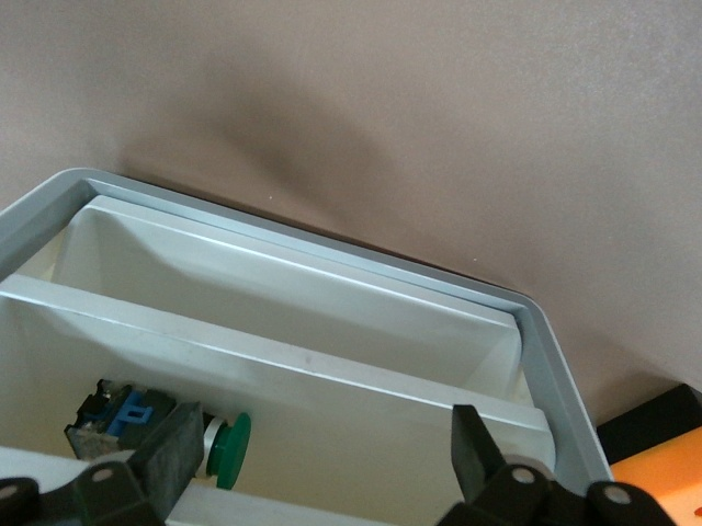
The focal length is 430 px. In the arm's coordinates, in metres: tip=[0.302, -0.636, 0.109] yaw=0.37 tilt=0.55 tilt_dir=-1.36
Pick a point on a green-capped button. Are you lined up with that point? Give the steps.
Green-capped button: at (226, 449)
Going straight down, the gripper lands at: (337, 370)
Gap right in the picture ≈ -0.051 m
Gap up in the picture ≈ -0.038 m
Picture right, in the arm's axes = (cos(yaw), sin(yaw)) = (cos(0.37), sin(0.37)) = (0.932, 0.362)
Picture up, in the arm's axes = (-sin(yaw), cos(yaw)) = (-0.362, 0.932)
Move = gap right × picture right + gap up × picture up = -0.051 × (0.932, 0.362) + (-0.038) × (-0.362, 0.932) = (-0.034, -0.054) m
Target = tip + move = (0.302, -0.636) + (-0.034, -0.054) = (0.268, -0.690) m
Distance to move = √((-0.034)² + (-0.054)²) = 0.064 m
Lined up (within 0.02 m)? 0.064 ≥ 0.02, so no
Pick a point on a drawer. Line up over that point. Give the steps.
Drawer: at (329, 248)
Going straight down, the gripper lands at: (337, 370)
Gap right in the picture ≈ -0.013 m
Gap up in the picture ≈ 0.015 m
Picture right, in the arm's axes = (cos(yaw), sin(yaw)) = (cos(0.37), sin(0.37)) = (0.932, 0.362)
Picture up, in the arm's axes = (-sin(yaw), cos(yaw)) = (-0.362, 0.932)
Move = gap right × picture right + gap up × picture up = -0.013 × (0.932, 0.362) + 0.015 × (-0.362, 0.932) = (-0.018, 0.009) m
Target = tip + move = (0.302, -0.636) + (-0.018, 0.009) = (0.284, -0.627) m
Distance to move = √((-0.018)² + 0.009²) = 0.02012 m
Lined up already (within 0.02 m)? 0.02012 ≥ 0.02, so no
